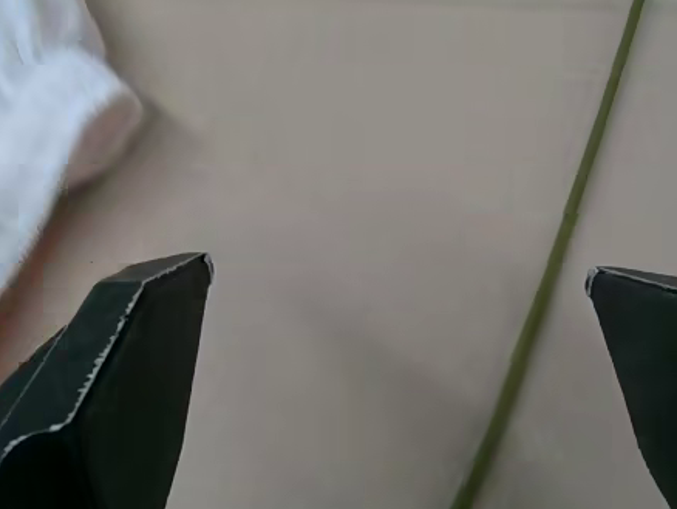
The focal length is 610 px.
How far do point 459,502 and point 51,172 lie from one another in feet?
0.496

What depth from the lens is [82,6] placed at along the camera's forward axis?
0.224 meters

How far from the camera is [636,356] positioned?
3.45 inches

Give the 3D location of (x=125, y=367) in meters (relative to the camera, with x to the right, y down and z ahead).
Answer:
(-0.023, 0.012, 0.066)

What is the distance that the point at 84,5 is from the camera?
227 millimetres

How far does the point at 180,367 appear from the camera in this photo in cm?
8.4

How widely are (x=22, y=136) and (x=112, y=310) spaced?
154 millimetres

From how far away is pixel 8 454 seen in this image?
55mm

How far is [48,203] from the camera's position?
18.7 centimetres

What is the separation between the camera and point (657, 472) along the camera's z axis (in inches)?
3.21

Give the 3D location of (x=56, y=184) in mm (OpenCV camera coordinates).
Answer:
(-88, -22, 191)

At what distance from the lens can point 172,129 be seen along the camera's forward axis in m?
0.210

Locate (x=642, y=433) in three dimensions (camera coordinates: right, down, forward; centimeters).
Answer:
(4.3, 2.6, 8.6)

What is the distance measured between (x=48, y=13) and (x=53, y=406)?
20.5 centimetres

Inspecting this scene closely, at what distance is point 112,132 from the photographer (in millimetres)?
203

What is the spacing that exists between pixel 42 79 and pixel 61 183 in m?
0.040
